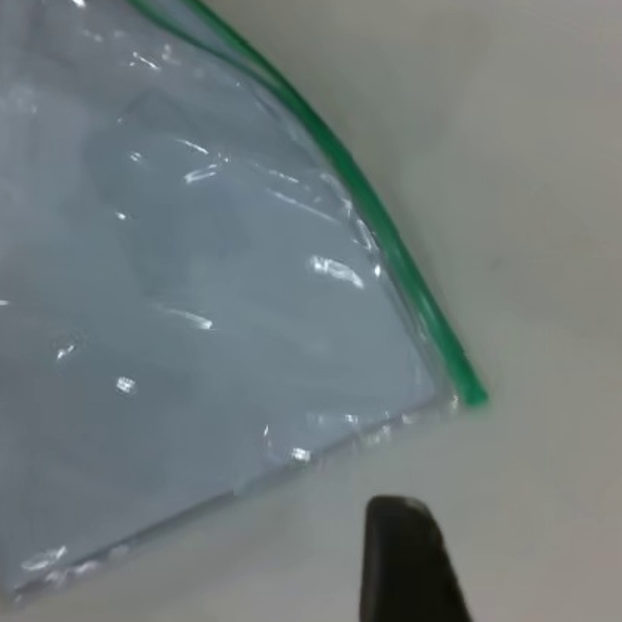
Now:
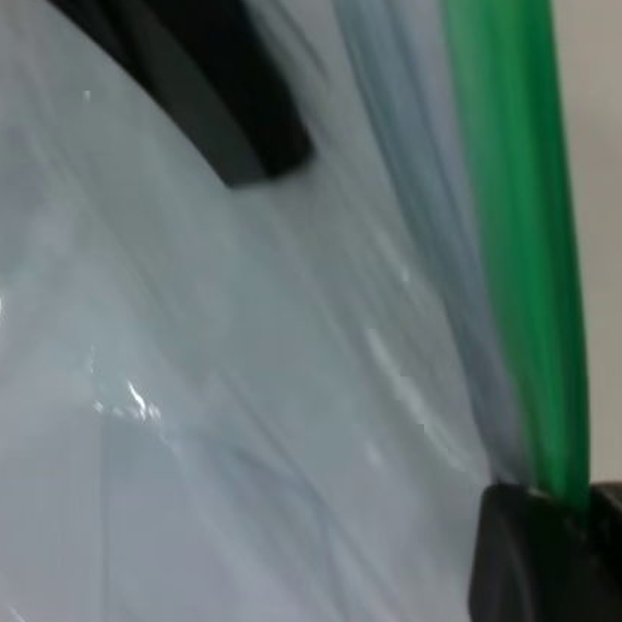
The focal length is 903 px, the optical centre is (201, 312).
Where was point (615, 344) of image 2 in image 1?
[409, 62]
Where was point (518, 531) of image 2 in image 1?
on the gripper
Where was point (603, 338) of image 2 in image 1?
[403, 61]
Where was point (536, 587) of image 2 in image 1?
on the gripper
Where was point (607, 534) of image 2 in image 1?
on the gripper
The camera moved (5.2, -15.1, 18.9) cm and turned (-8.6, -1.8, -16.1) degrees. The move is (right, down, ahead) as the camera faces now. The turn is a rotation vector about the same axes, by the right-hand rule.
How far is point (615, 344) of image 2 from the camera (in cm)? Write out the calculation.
Match in image 1: (409, 62)
Lens distortion: small
With the camera's turn undone = (409, 62) rotated by (8.6, 1.8, 16.1) degrees = (535, -15)
Shift in y = -15 - 344 = -359 px
Pixels from centre = -15 - 312 = -327 px
Depth = (focal length * move down - pixels from centre * move ahead) / shift = (903 * (-15.1) - (-327) * 18.9) / (-359) = (-13635.3 - (-6180.3)) / (-359) = -7455 / (-359) = 20.8 cm
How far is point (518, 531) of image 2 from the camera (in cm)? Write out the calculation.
Match in image 1: it moves with the camera, so can't triangulate
Depth by eye: about 11.0 cm
